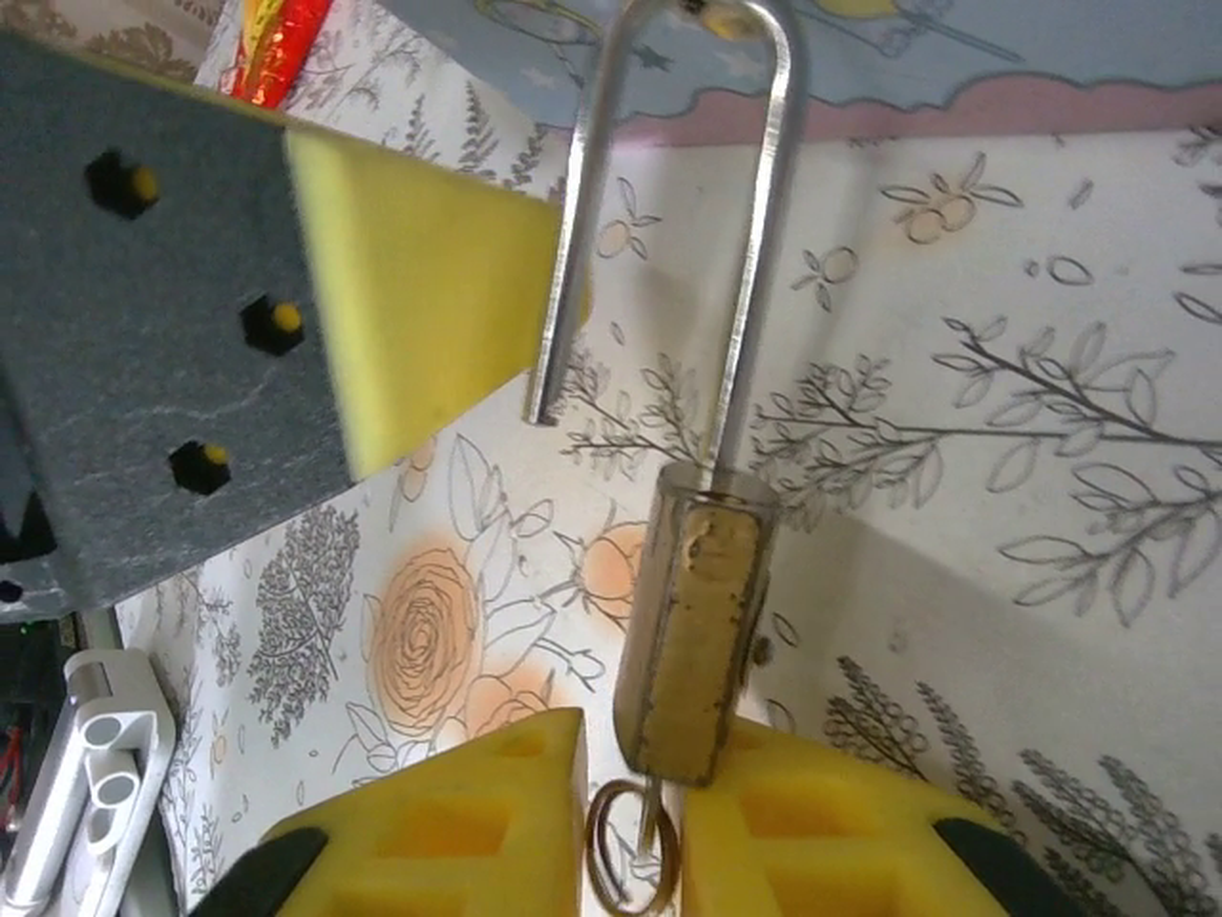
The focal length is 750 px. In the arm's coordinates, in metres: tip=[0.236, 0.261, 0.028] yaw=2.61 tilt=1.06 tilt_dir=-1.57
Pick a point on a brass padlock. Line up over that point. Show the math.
Brass padlock: pixel (694, 633)
Spot straight below the gripper: (702, 745)
Gap right in the picture ≈ 0.024 m
Gap up in the picture ≈ 0.008 m
Picture right, in the arm's axes = (cos(yaw), sin(yaw)) = (cos(2.61), sin(2.61)) = (-0.862, 0.507)
Picture up, in the arm's axes = (-sin(yaw), cos(yaw)) = (-0.507, -0.862)
Move = gap right × picture right + gap up × picture up = 0.024 × (-0.862, 0.507) + 0.008 × (-0.507, -0.862) = (-0.025, 0.005) m
New position = tip + move = (0.236, 0.261) + (-0.025, 0.005) = (0.211, 0.266) m
Distance to move = √((-0.025)² + 0.005²) = 0.025 m
Already lined up (within 0.02 m)? 0.025 ≥ 0.02, so no
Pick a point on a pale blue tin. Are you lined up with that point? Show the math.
Pale blue tin: pixel (955, 56)
Spot straight below the gripper: (702, 745)
Gap right in the picture ≈ 0.056 m
Gap up in the picture ≈ 0.072 m
Picture right, in the arm's axes = (cos(yaw), sin(yaw)) = (cos(2.61), sin(2.61)) = (-0.862, 0.507)
Picture up, in the arm's axes = (-sin(yaw), cos(yaw)) = (-0.507, -0.862)
Move = gap right × picture right + gap up × picture up = 0.056 × (-0.862, 0.507) + 0.072 × (-0.507, -0.862) = (-0.085, -0.034) m
New position = tip + move = (0.236, 0.261) + (-0.085, -0.034) = (0.151, 0.227) m
Distance to move = √((-0.085)² + (-0.034)²) = 0.092 m
Lined up (within 0.02 m)? 0.092 ≥ 0.02, so no
